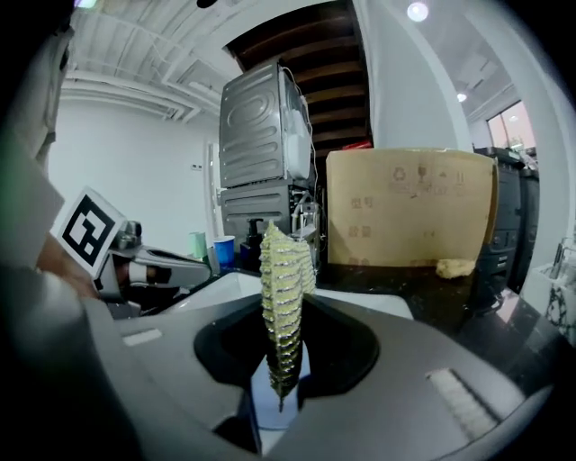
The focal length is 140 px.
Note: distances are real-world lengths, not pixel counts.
Going straight from the spot at [217, 203] to the spot at [206, 134] covers 129.4 cm.
Going straight from the spot at [228, 159] to the spot at [229, 230] covers 44.9 cm.
Going straight from the spot at [368, 199] to the spot at [405, 291] covers 21.8 cm.
The picture puts the spot at [272, 141] at a depth of 63.2 cm.
The distance between the lens and the spot at [405, 291] is 20.7 cm.
The spot at [217, 203] lies at roughly 231.8 cm from the camera.
Seen from the camera, the spot at [228, 159] lies at a depth of 75.3 cm.
